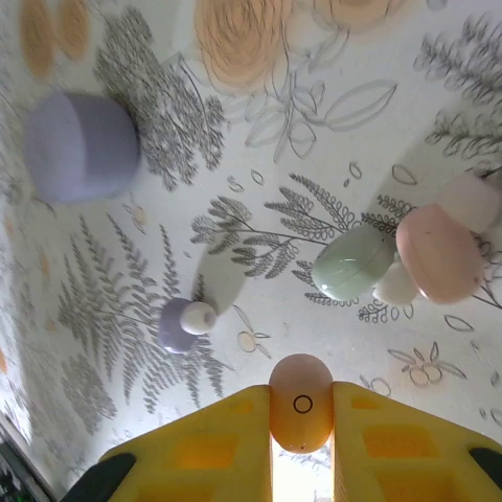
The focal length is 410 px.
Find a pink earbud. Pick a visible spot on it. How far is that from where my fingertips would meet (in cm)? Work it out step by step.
Where the fingertips would meet: at (301, 406), depth ≈ 9.3 cm
Pink earbud: at (301, 379), depth ≈ 8.8 cm
Forward = object depth - fingertip depth = 8.8 - 9.3 = -0.5 cm
Right of the fingertips ≈ 0.0 cm
Down from the fingertips ≈ -0.8 cm
Total distance = sqrt(forward^2 + right^2 + down^2) = sqrt((-0.5)^2 + 0.0^2 + (-0.8)^2) = 0.9 cm
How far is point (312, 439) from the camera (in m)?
0.09
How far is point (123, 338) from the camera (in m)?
0.20
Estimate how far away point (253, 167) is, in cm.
12.6
